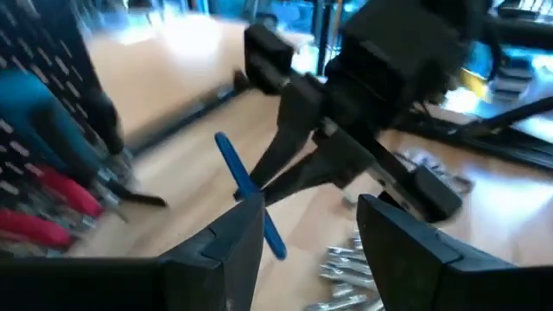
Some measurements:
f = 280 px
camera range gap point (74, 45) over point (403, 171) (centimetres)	8.1
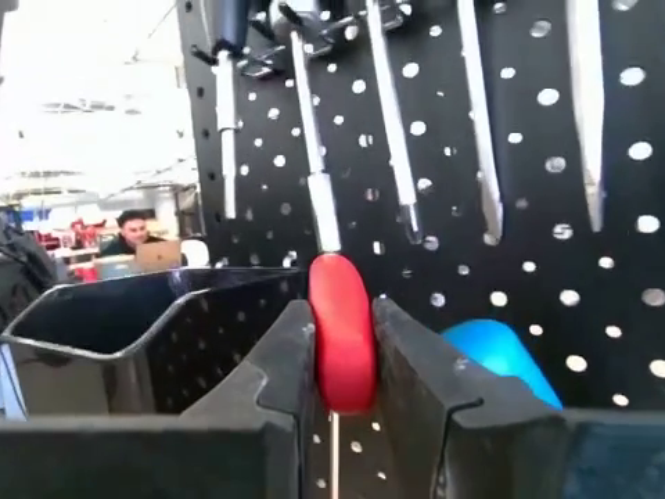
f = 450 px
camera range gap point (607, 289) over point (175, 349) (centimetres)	2.3
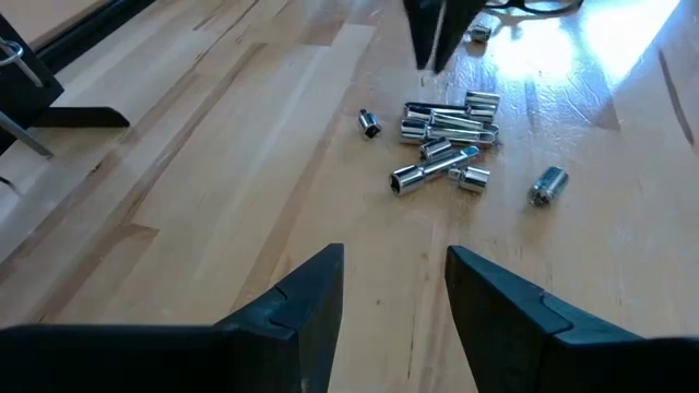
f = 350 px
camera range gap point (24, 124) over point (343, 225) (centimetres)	4.6
